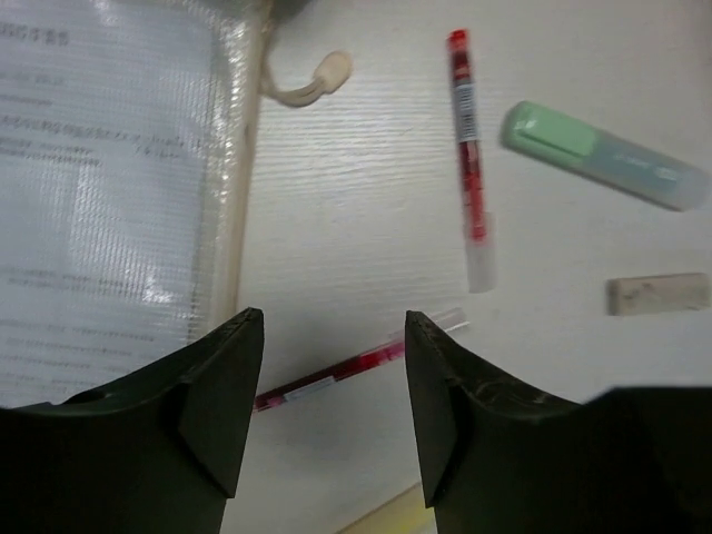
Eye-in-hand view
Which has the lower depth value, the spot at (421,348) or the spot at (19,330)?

spot at (421,348)

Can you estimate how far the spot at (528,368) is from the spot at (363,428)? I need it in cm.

10.6

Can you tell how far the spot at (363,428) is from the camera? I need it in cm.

26.0

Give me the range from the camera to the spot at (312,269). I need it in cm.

24.7

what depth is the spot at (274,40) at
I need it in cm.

23.2

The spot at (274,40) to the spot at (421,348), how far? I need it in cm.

19.6

